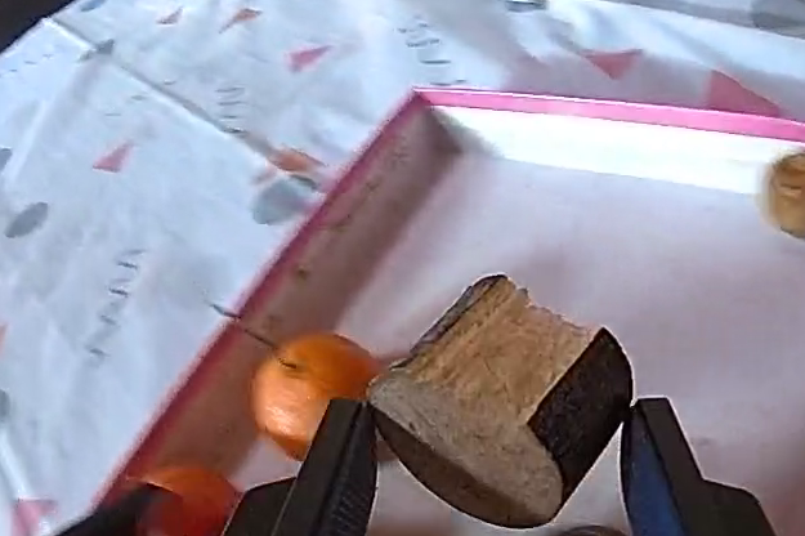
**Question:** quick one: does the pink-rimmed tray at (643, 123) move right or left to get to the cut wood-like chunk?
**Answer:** Left.

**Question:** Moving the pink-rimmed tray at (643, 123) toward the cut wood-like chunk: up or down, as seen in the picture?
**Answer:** Down.

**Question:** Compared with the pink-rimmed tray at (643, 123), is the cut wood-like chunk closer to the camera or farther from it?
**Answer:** Closer.

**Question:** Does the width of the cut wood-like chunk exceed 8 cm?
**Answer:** No.

